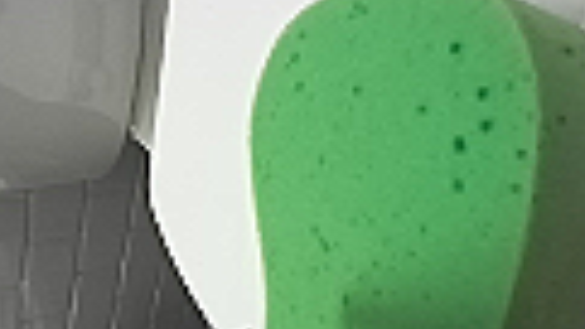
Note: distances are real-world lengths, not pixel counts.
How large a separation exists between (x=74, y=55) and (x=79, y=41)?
12 millimetres

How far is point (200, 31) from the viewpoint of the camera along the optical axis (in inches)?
11.49

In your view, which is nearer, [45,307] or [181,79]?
[181,79]

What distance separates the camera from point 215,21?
27.8cm

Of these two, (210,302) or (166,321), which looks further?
(166,321)

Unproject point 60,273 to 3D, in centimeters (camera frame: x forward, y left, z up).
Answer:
(71.9, 38.9, -18.3)

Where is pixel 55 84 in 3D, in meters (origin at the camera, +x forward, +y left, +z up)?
(0.346, 0.190, 0.064)

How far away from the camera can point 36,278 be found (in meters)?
0.696

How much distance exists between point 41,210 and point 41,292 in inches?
6.22

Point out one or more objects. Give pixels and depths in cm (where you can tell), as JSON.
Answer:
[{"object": "sponge", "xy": [423, 181]}, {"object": "white lid", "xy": [219, 84], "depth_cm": 27.9}]

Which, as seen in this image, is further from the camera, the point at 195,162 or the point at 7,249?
the point at 7,249

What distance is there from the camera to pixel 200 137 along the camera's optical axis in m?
0.302

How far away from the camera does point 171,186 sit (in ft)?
1.100

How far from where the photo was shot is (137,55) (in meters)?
0.374

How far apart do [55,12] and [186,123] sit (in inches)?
5.27

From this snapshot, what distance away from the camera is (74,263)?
725 mm

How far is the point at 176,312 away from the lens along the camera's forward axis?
0.918 m

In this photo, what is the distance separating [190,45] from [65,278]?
596mm
